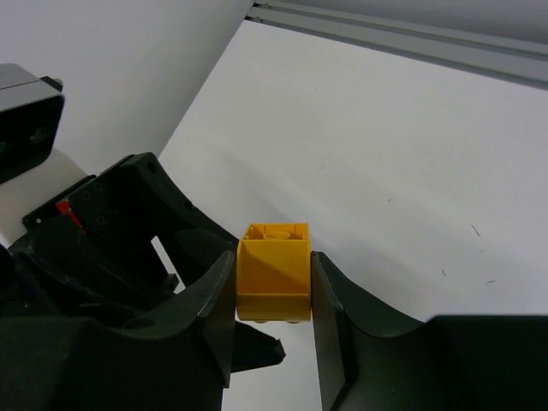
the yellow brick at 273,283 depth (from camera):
0.138 meters
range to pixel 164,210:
0.197 meters
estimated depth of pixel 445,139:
0.369 meters
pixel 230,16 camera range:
0.697 meters
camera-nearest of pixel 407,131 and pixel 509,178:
Pixel 509,178
